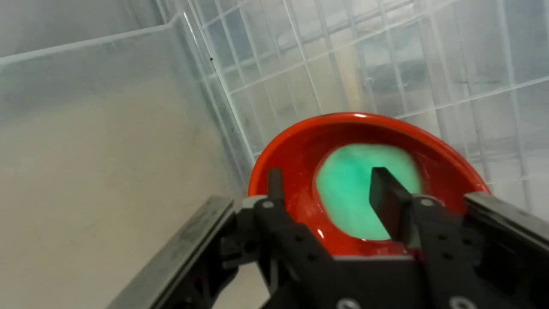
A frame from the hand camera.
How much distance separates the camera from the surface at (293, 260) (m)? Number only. 0.089
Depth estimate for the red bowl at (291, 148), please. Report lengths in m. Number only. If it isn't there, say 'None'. 0.235
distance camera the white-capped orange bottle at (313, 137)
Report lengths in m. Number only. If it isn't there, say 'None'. None
